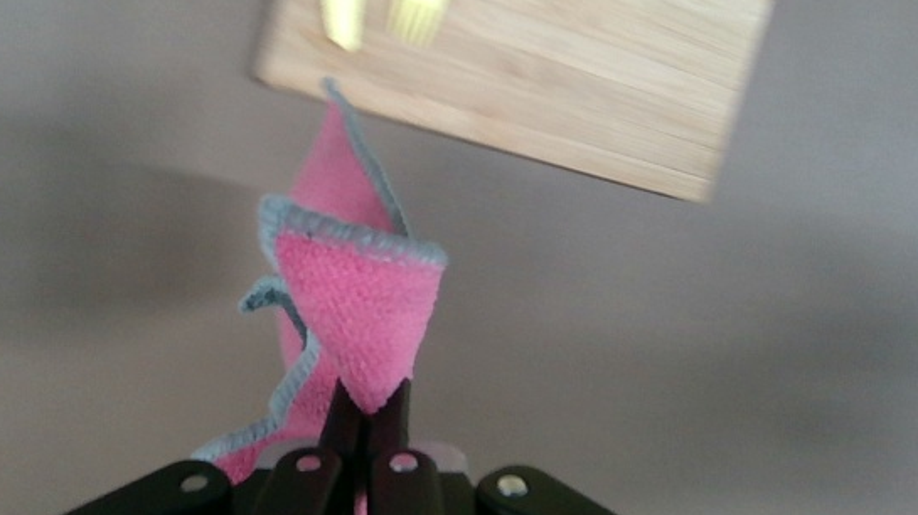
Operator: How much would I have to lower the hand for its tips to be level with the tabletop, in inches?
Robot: 10.1
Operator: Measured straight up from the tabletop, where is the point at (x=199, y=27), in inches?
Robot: 0.0
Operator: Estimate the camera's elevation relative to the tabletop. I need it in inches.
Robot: 15.8
